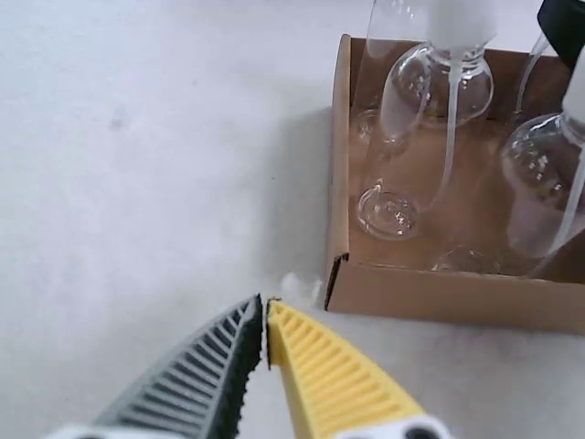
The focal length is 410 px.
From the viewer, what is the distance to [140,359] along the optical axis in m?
0.227

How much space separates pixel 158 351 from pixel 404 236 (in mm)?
173

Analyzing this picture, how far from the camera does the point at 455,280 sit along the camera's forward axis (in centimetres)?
21.1

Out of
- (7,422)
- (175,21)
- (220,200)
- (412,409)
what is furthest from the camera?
(175,21)

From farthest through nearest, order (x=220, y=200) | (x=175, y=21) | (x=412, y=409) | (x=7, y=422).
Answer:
1. (x=175, y=21)
2. (x=220, y=200)
3. (x=7, y=422)
4. (x=412, y=409)

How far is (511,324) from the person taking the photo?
246mm

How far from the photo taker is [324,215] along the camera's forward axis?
28.5 cm

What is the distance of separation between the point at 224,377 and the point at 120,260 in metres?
0.188

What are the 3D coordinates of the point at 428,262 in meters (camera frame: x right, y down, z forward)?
(0.089, 0.028, 0.277)

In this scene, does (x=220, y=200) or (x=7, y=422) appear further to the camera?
(x=220, y=200)

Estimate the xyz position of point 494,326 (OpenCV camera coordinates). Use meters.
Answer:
(0.118, 0.063, 0.246)

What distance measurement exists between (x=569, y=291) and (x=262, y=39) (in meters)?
0.319

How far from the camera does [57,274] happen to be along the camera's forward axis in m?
0.253

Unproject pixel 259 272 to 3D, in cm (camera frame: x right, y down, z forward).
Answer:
(-2.3, 3.3, 26.0)

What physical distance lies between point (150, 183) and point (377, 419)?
9.75 inches

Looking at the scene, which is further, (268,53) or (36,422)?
(268,53)

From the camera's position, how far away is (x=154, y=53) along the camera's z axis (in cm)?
37.1

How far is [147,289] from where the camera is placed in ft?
0.819

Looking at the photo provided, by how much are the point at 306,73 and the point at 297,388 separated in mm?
312

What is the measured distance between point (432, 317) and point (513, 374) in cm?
5.2

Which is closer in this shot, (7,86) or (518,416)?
(518,416)

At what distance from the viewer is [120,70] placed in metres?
0.356

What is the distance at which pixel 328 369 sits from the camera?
0.102m
